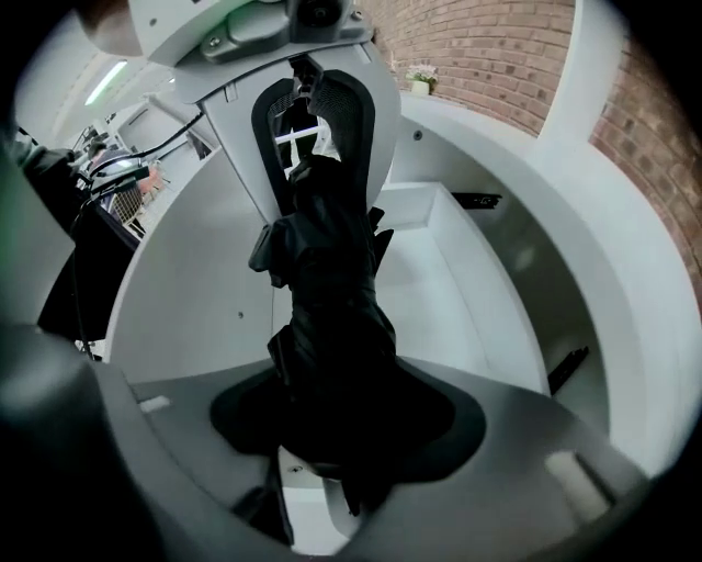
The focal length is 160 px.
Operator: Please report the distance between the lens and the point at (203,359). Tell me briefly.
Robot: About 114 mm from the camera.
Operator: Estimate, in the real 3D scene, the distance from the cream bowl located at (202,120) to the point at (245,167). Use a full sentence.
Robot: I don't see the cream bowl anywhere in the frame.
Operator: Depth reading at the folded black umbrella? Tell me briefly.
Robot: Roughly 98 mm from the viewpoint.
